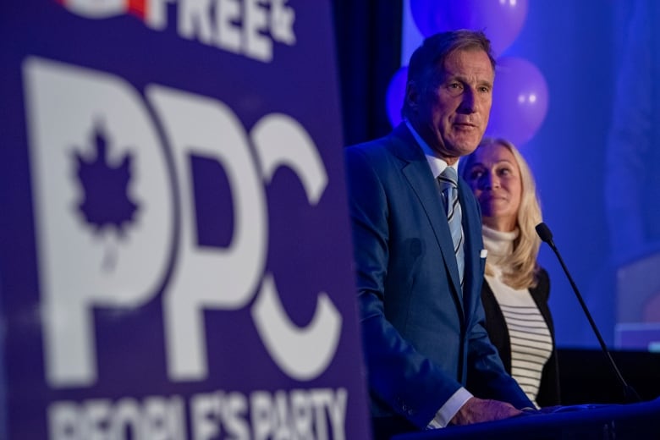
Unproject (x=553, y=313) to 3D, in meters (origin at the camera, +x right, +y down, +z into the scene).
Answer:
(1.00, 0.42, 4.82)

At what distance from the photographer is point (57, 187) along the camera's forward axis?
81 centimetres

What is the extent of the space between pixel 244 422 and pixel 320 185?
0.27 metres

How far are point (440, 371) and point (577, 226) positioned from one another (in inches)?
117

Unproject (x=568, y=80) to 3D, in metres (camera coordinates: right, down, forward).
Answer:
(1.06, -0.62, 4.80)

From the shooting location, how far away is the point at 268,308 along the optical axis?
3.25ft

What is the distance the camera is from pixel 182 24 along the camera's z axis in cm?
95

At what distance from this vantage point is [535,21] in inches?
192

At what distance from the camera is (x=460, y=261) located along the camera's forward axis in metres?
2.32

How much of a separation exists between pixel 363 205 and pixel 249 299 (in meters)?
1.22

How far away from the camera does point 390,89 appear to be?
11.7 ft

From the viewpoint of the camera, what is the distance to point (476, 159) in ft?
10.9

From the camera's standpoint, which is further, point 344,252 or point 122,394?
point 344,252

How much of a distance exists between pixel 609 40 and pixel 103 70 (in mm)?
4246

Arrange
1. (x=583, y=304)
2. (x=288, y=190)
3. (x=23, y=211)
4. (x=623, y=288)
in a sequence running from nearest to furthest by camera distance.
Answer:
(x=23, y=211), (x=288, y=190), (x=583, y=304), (x=623, y=288)

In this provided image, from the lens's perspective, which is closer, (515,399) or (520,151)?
(515,399)

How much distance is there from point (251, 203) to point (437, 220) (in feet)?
4.22

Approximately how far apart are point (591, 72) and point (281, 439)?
4114 millimetres

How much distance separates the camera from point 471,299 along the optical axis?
226 cm

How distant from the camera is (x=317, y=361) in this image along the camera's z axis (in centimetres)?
104

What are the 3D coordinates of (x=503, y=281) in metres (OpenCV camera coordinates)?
(0.55, 0.19, 3.38)

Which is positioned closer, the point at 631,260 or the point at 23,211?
the point at 23,211

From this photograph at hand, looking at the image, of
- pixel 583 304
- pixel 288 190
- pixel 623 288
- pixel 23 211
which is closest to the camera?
pixel 23 211
